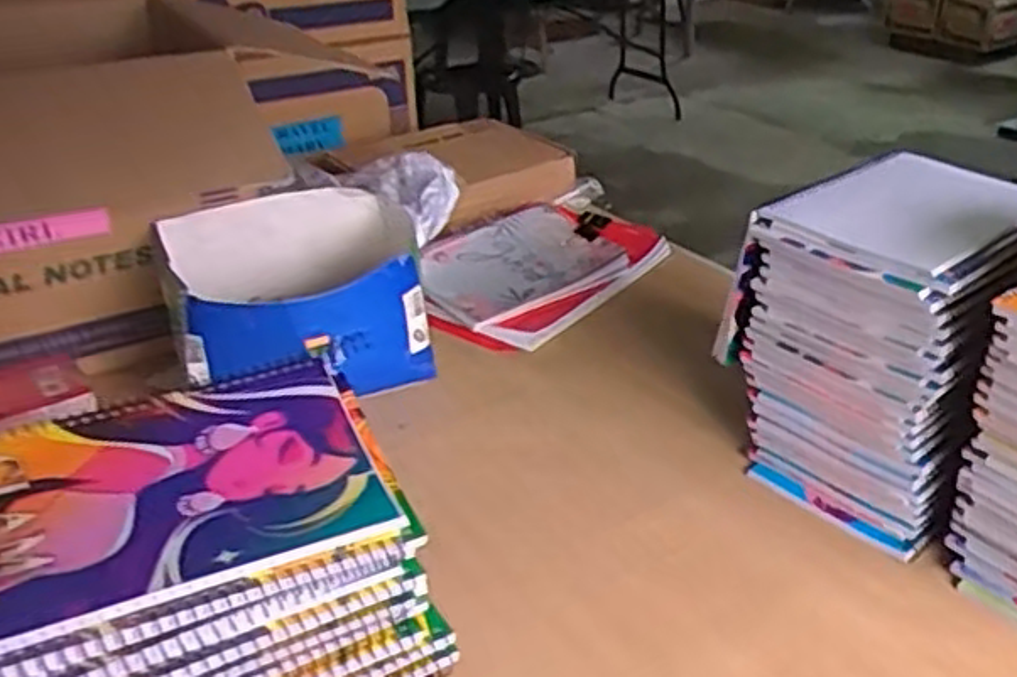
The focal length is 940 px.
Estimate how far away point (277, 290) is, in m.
0.831
